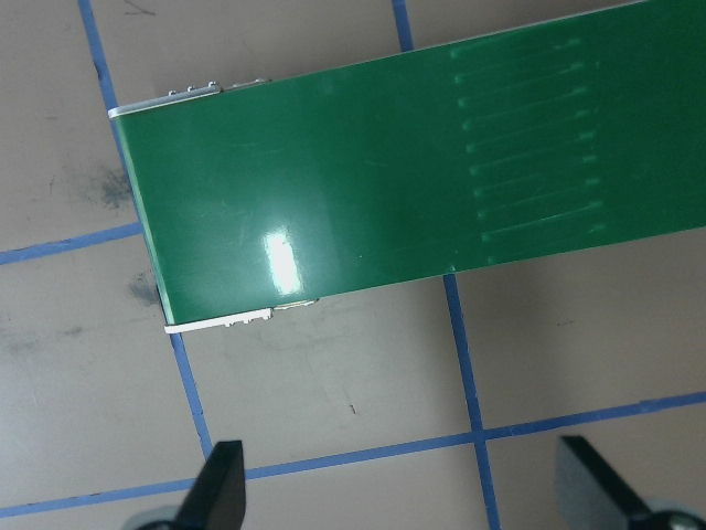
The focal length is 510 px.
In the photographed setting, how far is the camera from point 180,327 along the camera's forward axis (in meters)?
0.368

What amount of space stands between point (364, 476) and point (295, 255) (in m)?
0.226

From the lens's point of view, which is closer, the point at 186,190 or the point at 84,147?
the point at 186,190

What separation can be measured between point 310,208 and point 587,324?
9.82 inches

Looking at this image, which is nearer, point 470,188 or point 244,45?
point 470,188

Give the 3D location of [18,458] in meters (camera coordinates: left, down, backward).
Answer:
(0.320, 0.185, -0.475)

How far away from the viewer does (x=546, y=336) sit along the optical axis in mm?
425

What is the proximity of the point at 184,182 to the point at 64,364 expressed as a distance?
9.06 inches

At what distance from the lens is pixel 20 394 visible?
0.463 metres

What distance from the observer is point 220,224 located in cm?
35.6

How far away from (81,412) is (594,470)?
18.43 inches

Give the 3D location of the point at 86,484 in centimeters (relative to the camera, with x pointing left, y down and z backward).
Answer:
(25.5, 20.8, -47.5)

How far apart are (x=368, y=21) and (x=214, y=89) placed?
136mm

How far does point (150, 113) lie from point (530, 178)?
0.258 meters

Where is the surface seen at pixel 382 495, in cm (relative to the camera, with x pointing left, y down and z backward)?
(-2.1, 21.0, -45.8)

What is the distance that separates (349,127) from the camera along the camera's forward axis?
1.120ft

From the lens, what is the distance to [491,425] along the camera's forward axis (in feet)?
1.448

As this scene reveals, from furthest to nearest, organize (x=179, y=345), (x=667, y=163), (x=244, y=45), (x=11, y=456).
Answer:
(x=11, y=456) → (x=179, y=345) → (x=244, y=45) → (x=667, y=163)

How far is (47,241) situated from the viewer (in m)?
0.437

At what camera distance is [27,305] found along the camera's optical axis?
448 millimetres

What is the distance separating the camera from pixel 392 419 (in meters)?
0.445

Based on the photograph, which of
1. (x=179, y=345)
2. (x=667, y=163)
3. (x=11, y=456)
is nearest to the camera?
(x=667, y=163)

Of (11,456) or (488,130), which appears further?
(11,456)
